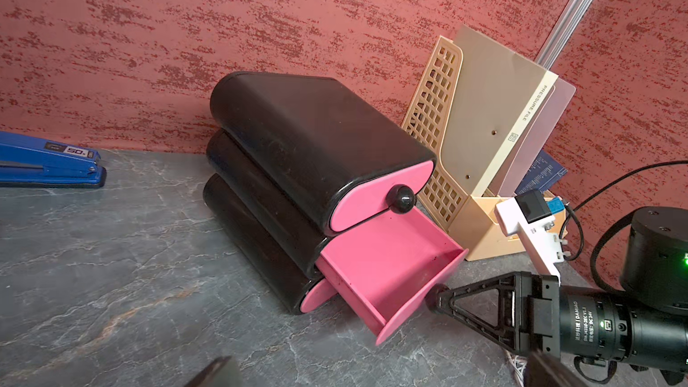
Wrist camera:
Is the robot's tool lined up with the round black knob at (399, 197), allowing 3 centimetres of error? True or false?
false
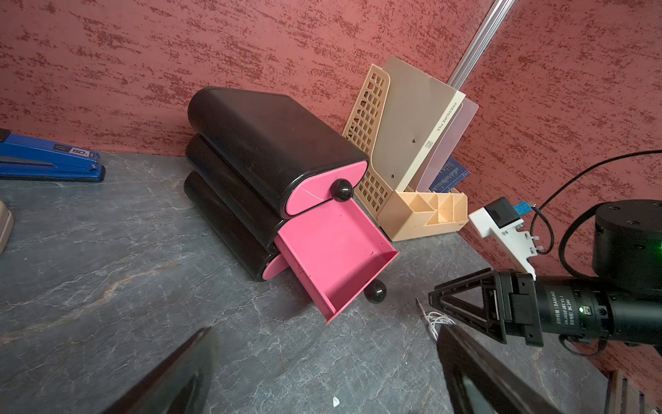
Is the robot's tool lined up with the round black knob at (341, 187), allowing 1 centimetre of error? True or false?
false
